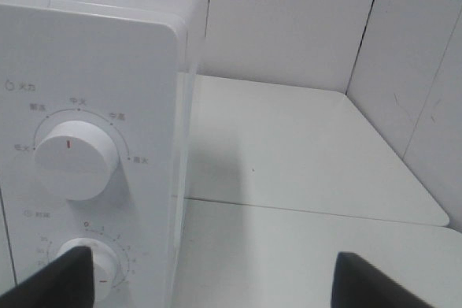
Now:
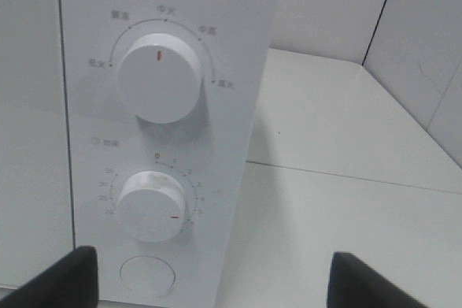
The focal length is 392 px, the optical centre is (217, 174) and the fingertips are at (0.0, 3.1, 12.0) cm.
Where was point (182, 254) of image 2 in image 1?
out of view
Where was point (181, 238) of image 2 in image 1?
[118, 296]
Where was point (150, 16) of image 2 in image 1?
[65, 107]
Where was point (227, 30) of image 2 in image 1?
[135, 115]
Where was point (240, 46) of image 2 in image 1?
[148, 127]
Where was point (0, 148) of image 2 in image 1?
out of view
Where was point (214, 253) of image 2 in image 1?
out of view
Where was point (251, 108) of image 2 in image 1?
[167, 179]
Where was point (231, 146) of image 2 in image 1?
[154, 212]
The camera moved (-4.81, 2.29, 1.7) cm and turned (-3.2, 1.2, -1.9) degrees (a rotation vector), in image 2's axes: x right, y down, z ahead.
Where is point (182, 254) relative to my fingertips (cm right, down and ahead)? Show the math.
In image 1: out of view, so can't triangulate
Depth by eye ≈ 24.3 cm
Right of the camera = (x - centre x) * depth / focal length = (182 - 217) * 24.3 / 392 = -2.2 cm
Down from the camera = (y - centre y) * depth / focal length = (254 - 174) * 24.3 / 392 = 5.0 cm
From the fingertips = (right, down, depth) - fingertips = (-2.2, 5.0, 24.3) - (0.0, 3.1, 12.0) = (-2.2, 1.9, 12.3) cm
Is that point where the fingertips would close? no
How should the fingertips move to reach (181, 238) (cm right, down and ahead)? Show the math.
In image 1: (118, 296)
Lens distortion: small
Without the rotation = (118, 296) rotated by (3.2, -1.2, 1.9) degrees = (107, 270)
Disparity in x = 107 - 181 = -74 px
Pixels from centre = 107 - 217 = -110 px
Depth = (focal length * move right - pixels from centre * move ahead) / disparity = (392 * (-4.81) - (-110) * 1.7) / (-74) = (-1885.52 - (-187)) / (-74) = -1698.52 / (-74) = 23.0 cm
Right of the camera = (x - centre x) * depth / focal length = (181 - 217) * 23.0 / 392 = -2.1 cm
Down from the camera = (y - centre y) * depth / focal length = (238 - 174) * 23.0 / 392 = 3.8 cm
From the fingertips = (right, down, depth) - fingertips = (-2.1, 3.8, 23.0) - (0.0, 3.1, 12.0) = (-2.1, 0.7, 11.0) cm
Is that point where the fingertips would close? no
